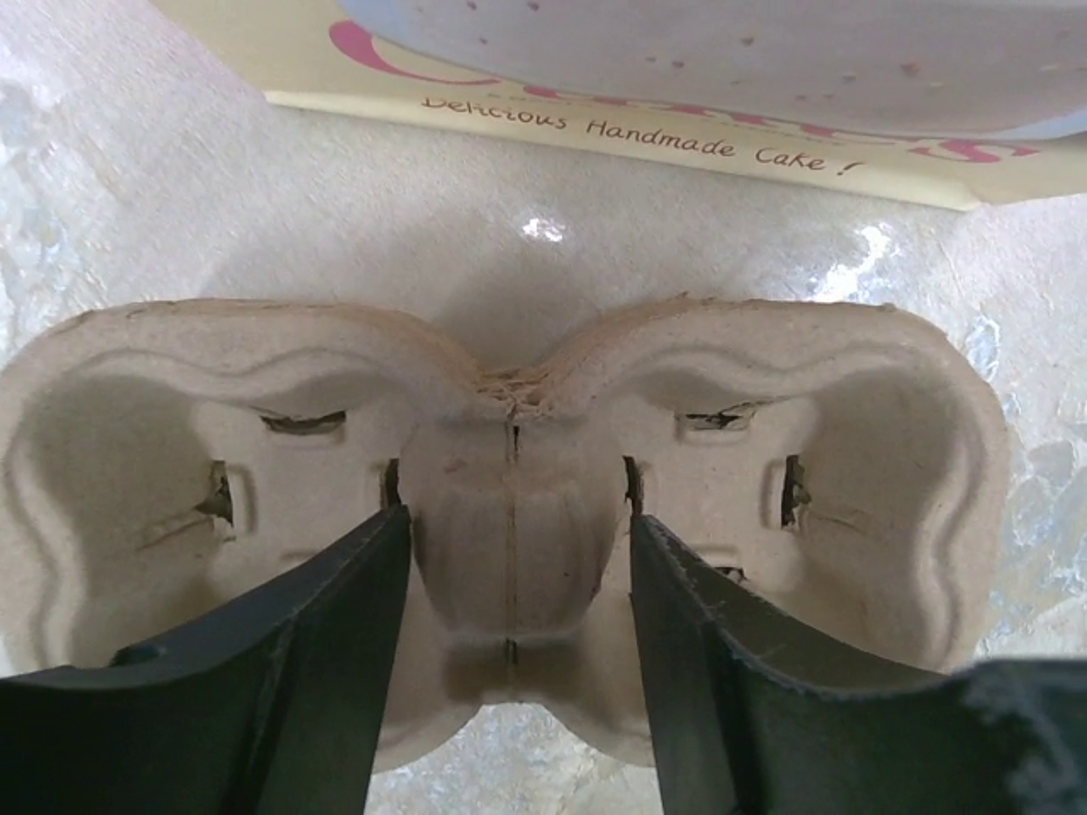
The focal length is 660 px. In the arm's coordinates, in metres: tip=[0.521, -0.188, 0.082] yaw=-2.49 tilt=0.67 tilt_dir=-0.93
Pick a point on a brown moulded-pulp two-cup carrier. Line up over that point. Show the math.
Brown moulded-pulp two-cup carrier: at (816, 440)
Spot straight below the gripper: (517, 522)
Gap right in the picture ≈ 0.078 m
Gap up in the picture ≈ 0.012 m
Picture right, in the arm's axes = (cos(yaw), sin(yaw)) = (cos(-2.49), sin(-2.49)) = (-0.795, -0.606)
Picture up, in the arm's axes = (-sin(yaw), cos(yaw)) = (0.606, -0.795)
Move = gap right · picture right + gap up · picture up = 0.078 · (-0.795, -0.606) + 0.012 · (0.606, -0.795) = (-0.055, -0.057) m
Goal = tip + move = (0.521, -0.188) + (-0.055, -0.057) = (0.466, -0.245) m
Distance to move = √((-0.055)² + (-0.057)²) = 0.079 m
Lined up before moving (within 0.02 m)? 0.079 ≥ 0.02, so no
